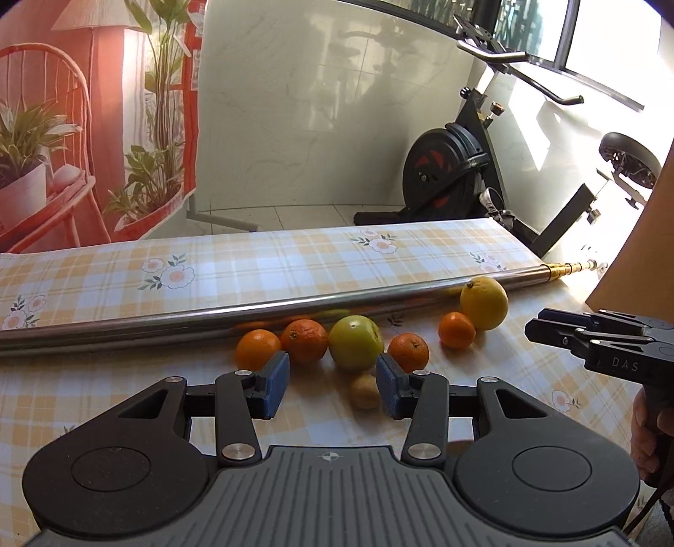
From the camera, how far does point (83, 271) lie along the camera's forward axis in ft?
0.946

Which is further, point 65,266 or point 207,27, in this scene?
point 207,27

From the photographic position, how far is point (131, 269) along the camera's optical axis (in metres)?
0.308

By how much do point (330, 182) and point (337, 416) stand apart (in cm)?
135.8

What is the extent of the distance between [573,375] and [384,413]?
0.263m

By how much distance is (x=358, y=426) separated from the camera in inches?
8.95

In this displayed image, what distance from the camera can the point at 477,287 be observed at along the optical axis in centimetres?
30.4

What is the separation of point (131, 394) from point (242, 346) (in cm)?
10.3

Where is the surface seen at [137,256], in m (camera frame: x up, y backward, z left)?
(0.034, -0.327, 0.233)

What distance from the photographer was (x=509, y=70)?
0.849m

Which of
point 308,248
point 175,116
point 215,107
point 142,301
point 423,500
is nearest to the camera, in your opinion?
point 423,500

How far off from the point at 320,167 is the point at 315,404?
4.292ft

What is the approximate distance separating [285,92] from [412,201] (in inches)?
28.81

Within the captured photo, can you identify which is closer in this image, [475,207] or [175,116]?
[175,116]

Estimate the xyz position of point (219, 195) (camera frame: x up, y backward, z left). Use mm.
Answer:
(388, -1269, 482)

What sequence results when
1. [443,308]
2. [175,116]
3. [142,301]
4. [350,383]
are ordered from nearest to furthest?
[350,383] → [142,301] → [443,308] → [175,116]

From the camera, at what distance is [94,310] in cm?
25.2

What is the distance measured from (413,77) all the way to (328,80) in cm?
42.1

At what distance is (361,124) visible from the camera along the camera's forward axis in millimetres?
1303

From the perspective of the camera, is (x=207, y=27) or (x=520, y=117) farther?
(x=520, y=117)

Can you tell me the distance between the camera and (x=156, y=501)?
41 mm

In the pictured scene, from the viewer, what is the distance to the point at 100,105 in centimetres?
46.4

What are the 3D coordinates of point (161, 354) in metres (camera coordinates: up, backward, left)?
(-0.059, -0.237, 0.145)
